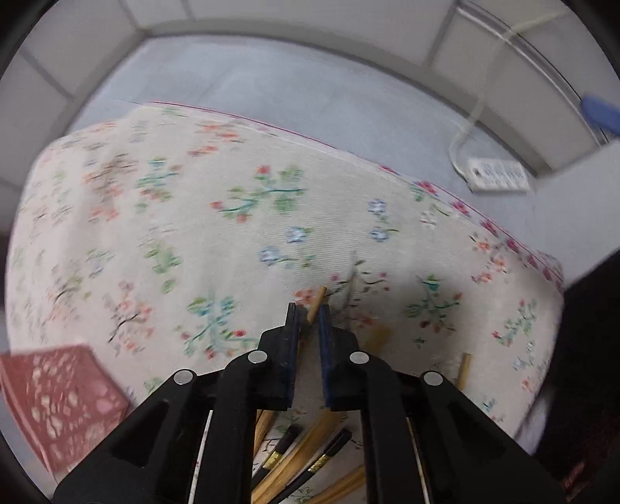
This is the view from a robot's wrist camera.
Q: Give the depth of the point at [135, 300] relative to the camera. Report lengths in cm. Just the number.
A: 12.7
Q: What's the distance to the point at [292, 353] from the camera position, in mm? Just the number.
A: 86
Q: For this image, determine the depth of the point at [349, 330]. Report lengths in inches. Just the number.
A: 4.9
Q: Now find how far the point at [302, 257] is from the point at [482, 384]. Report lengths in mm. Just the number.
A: 156
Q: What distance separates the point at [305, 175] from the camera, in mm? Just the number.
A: 132
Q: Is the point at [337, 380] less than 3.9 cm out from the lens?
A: No.
